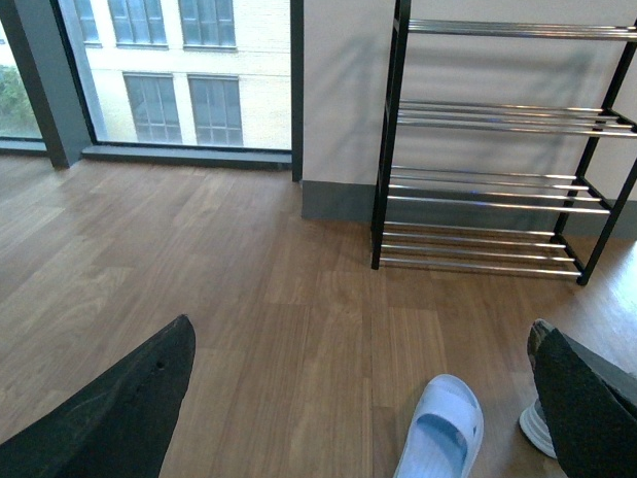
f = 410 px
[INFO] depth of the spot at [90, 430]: 0.063 meters.
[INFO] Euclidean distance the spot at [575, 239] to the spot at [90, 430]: 1.304 meters.
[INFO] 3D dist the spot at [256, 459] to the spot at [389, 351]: 0.294 meters.
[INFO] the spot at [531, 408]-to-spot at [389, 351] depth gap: 0.103 meters.
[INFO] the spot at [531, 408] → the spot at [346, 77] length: 0.775 meters.
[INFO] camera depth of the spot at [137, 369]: 0.077 meters.
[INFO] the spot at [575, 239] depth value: 1.129 meters.
